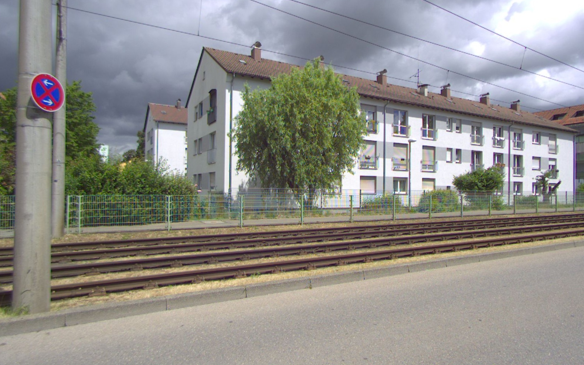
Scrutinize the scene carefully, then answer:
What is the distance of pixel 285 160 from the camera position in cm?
1963

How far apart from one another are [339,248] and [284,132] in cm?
970

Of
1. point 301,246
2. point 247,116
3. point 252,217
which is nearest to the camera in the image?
point 301,246

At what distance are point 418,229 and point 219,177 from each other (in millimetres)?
14387

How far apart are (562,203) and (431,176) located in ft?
32.9

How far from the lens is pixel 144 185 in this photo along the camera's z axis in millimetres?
13053

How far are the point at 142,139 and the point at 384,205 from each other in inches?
2368

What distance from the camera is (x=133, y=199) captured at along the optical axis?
13.0 meters

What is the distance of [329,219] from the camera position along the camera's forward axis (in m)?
14.9

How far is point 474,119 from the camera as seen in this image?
1411 inches

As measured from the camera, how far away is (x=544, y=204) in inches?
943

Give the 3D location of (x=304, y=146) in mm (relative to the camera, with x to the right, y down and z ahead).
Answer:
(644, -1806, 18927)

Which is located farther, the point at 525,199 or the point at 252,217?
the point at 525,199

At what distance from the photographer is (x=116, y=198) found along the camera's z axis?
41.9ft

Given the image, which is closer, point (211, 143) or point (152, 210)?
point (152, 210)

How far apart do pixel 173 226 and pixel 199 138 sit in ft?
60.3

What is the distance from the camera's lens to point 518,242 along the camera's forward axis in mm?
9429

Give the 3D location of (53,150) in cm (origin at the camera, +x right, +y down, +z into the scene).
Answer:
(-2507, -318, 3822)

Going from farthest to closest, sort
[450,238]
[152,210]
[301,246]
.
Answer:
[152,210] > [450,238] > [301,246]

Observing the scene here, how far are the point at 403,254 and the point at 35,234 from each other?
9.66 metres

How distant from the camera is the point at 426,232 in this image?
11370mm

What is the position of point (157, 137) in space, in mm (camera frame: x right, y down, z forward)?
(-18803, -6037, 50707)
